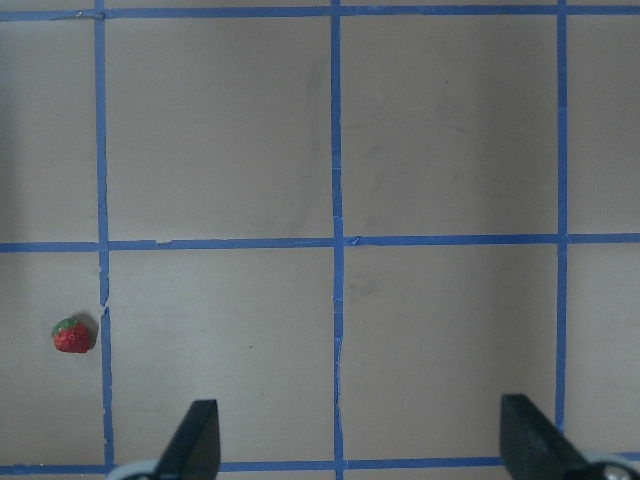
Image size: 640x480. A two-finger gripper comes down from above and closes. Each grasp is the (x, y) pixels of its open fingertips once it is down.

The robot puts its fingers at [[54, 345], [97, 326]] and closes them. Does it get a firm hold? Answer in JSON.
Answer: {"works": true}

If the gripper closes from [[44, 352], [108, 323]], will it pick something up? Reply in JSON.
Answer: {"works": true}

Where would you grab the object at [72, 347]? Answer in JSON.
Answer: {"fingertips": [[39, 340], [107, 328]]}

